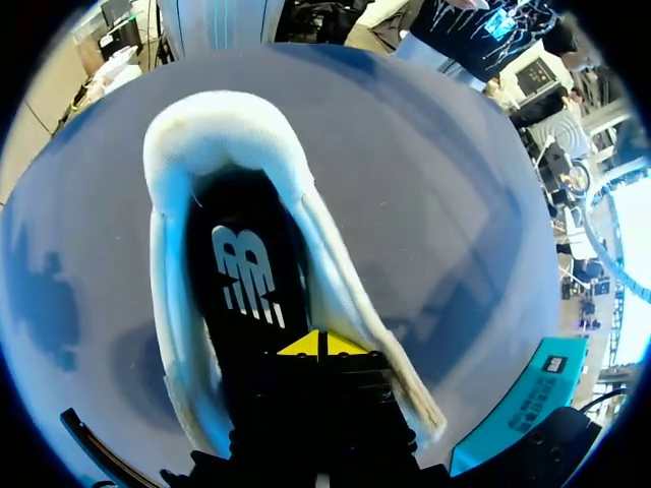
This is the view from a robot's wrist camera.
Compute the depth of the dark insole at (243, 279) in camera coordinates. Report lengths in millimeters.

The depth is 109 millimeters.

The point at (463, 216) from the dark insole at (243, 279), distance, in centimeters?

I'd say 24.0 centimeters.

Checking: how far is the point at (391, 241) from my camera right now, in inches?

Maybe 7.1 inches.

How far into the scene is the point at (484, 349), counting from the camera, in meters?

It's 0.199 meters away.

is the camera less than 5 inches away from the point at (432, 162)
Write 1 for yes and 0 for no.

0

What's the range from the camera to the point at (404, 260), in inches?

Looks like 7.2 inches.

